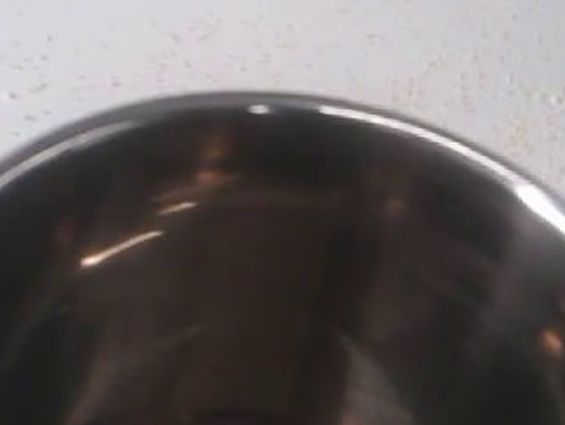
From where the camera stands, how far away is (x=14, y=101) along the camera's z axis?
32.5 centimetres

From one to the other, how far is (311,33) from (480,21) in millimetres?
81

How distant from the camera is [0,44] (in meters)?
0.35

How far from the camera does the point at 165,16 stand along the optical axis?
384 mm

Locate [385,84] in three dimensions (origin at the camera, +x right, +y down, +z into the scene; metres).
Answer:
(0.042, -0.053, 0.357)

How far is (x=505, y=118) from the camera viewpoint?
346 millimetres

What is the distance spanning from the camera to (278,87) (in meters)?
0.35

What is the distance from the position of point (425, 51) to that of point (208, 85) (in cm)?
9.9

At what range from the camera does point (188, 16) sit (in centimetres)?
38.6

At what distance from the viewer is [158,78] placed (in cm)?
34.6

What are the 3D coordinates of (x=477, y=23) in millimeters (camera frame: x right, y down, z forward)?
(89, -86, 400)

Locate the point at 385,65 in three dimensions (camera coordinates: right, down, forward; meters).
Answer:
(0.044, -0.063, 0.368)

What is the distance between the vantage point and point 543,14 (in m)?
0.41

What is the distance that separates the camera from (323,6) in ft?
1.32
